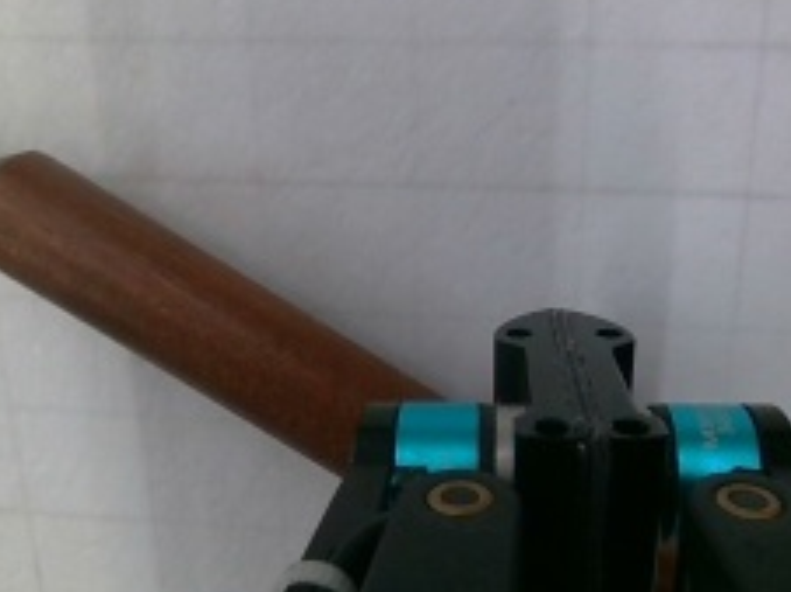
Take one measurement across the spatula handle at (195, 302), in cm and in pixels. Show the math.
True size ≈ 1.7 cm
Endpoints: (157, 365), (219, 264)
Size in the image = √((219 - 157)² + (365 - 264)²) = 119 px
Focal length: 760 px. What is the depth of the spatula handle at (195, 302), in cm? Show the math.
Distance = focal length · true size / size in the image = 760 · 1.7 / 119 = 10.9 cm
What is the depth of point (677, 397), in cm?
11.8
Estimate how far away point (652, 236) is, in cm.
11.2
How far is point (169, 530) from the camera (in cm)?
13.3
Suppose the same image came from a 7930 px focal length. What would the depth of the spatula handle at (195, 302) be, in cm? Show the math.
Distance = focal length · true size / size in the image = 7930 · 1.7 / 119 = 113.3 cm
